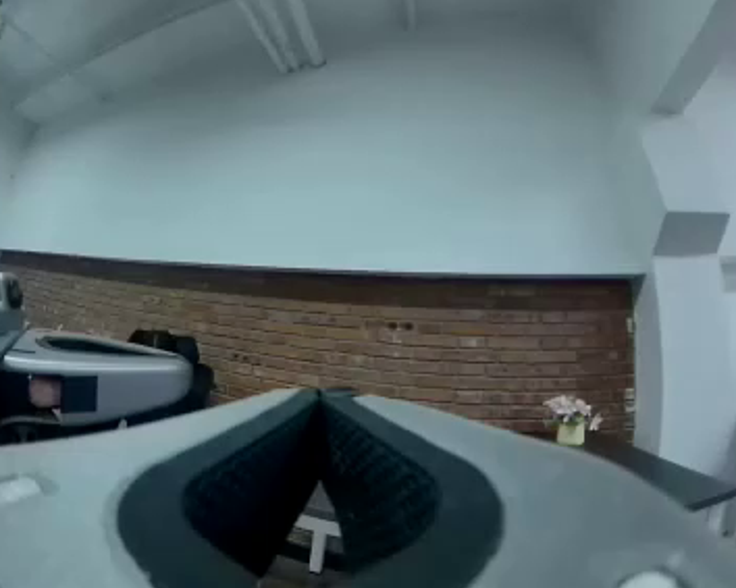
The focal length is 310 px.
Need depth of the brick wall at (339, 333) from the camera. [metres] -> 1.54
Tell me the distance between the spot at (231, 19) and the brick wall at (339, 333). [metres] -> 2.27
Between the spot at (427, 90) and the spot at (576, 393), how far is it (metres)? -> 1.72
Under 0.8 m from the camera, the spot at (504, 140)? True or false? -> False
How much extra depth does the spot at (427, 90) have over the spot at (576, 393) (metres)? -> 0.23
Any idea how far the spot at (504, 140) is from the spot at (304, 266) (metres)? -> 1.20
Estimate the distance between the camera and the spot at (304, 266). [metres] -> 1.47
